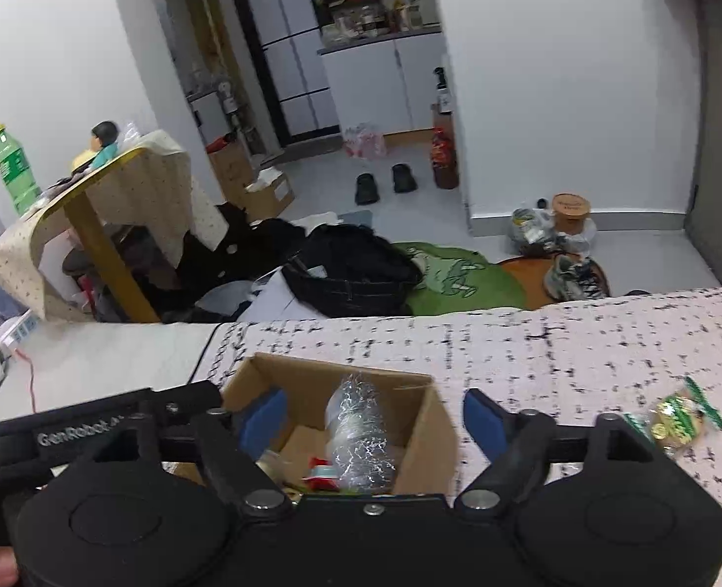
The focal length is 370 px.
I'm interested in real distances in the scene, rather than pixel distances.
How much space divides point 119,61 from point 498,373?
66.70 inches

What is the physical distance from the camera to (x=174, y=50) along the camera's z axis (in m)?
2.163

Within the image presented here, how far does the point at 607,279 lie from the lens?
0.994 m

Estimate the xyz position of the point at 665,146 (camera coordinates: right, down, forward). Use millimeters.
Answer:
(1072, -535, 889)

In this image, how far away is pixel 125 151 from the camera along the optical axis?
598mm

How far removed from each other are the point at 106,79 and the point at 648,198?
2.236m

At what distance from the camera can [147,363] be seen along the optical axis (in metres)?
0.461

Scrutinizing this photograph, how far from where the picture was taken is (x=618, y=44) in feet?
2.406

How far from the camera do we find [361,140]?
215.2 centimetres

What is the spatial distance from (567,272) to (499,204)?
1.465ft

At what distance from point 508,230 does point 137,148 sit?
1099 mm

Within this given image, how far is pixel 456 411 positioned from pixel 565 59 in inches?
44.46

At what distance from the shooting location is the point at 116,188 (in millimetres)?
948

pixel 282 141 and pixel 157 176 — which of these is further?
pixel 282 141

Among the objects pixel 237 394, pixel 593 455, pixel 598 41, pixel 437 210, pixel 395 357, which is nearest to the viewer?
pixel 593 455

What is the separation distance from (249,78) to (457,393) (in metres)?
3.168

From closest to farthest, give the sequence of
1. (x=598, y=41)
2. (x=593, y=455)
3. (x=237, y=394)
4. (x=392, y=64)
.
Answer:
(x=593, y=455) < (x=237, y=394) < (x=598, y=41) < (x=392, y=64)

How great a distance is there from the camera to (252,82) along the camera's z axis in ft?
8.685

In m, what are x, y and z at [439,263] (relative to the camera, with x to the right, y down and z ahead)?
(0.268, -0.105, 1.241)

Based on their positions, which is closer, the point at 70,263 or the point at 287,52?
the point at 70,263

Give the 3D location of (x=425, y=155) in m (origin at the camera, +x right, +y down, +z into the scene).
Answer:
(0.372, -0.811, 2.026)

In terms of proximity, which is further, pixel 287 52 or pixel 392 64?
pixel 287 52

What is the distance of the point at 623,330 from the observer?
0.297 m
